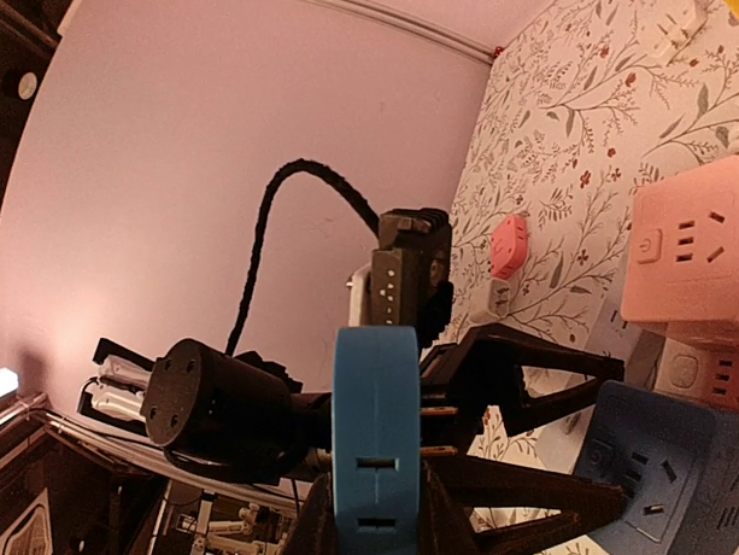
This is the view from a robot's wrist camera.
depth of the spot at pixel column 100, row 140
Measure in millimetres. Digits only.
682

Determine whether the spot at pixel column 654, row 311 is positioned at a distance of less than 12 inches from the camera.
Yep.

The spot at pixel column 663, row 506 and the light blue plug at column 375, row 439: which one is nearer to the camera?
light blue plug at column 375, row 439

